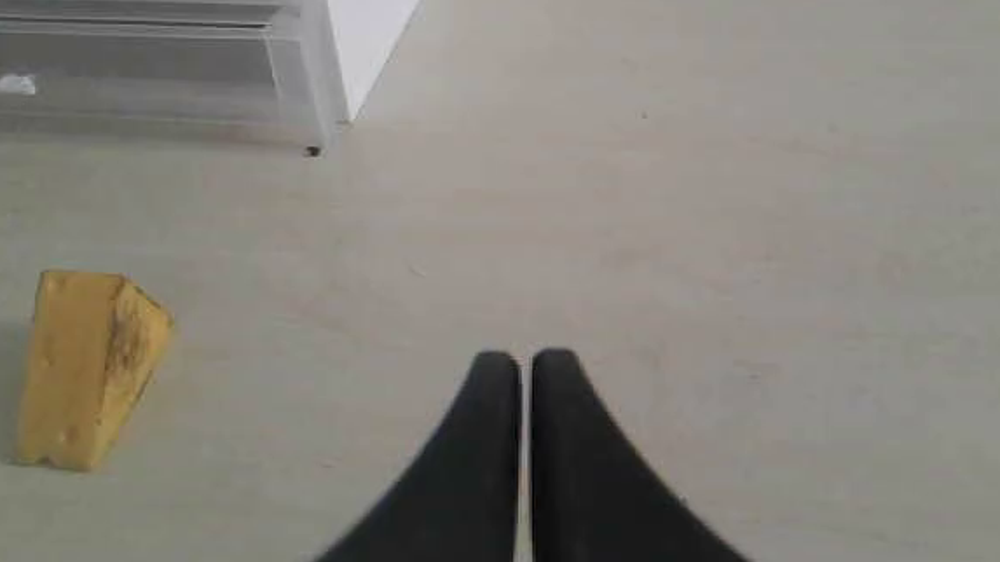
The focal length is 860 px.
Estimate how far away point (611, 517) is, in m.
0.076
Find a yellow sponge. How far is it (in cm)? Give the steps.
Position in the image: (89, 367)
Endpoints: (81, 472), (110, 273)
Span in the image = sqrt((110 - 81)^2 + (472 - 273)^2) = 201 px
Actual span: about 7.2 cm
Distance = focal length * actual span / span in the image = 860 * 7.2 / 201 = 30.8 cm
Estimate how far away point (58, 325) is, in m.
0.324
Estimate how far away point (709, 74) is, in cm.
52.6
